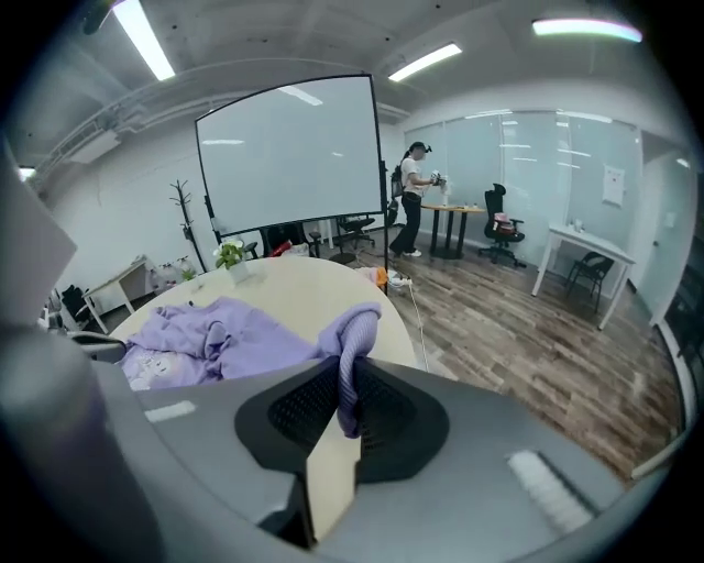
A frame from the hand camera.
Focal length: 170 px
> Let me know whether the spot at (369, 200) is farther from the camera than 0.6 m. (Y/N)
Y
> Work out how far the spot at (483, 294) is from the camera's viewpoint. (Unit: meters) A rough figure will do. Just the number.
1.4
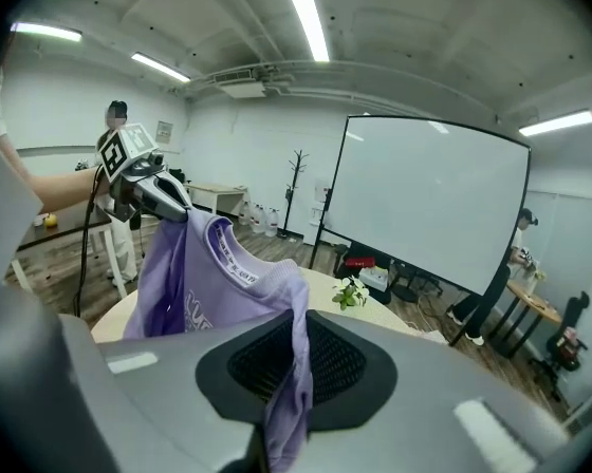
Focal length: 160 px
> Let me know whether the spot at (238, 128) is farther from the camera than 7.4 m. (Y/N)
N
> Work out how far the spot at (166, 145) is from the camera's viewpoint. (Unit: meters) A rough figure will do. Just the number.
3.2
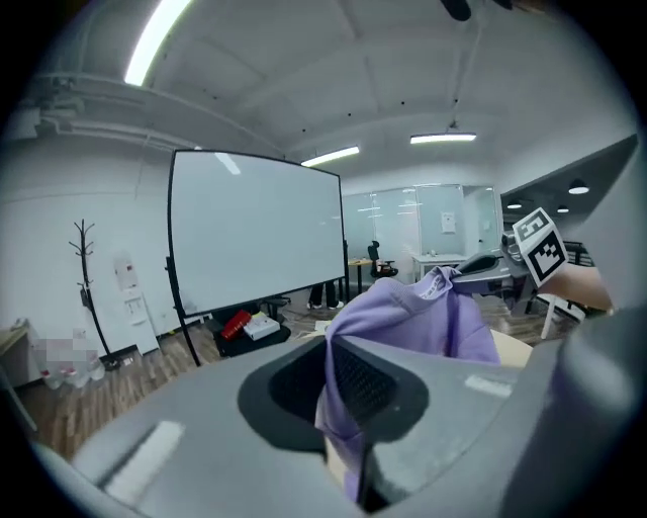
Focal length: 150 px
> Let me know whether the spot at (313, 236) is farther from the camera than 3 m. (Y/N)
N
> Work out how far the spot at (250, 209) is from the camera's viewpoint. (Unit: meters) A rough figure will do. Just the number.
0.8
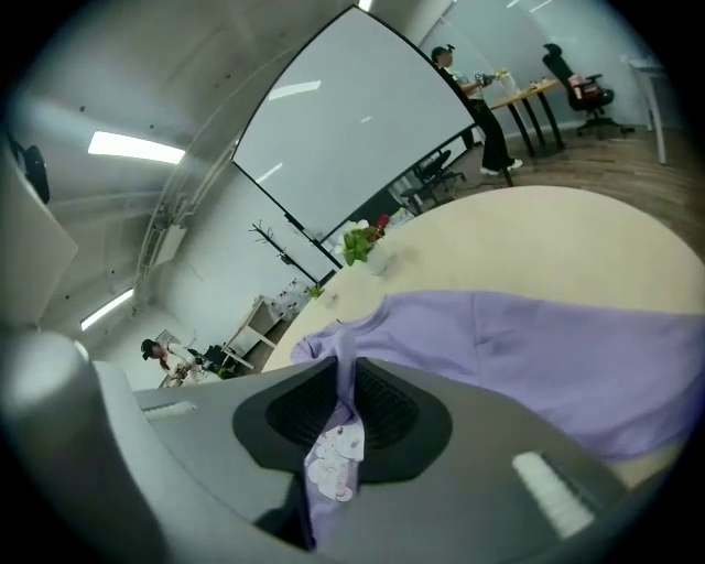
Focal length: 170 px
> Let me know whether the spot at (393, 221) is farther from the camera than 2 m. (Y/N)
N
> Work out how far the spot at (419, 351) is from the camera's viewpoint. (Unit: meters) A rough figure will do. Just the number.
0.2
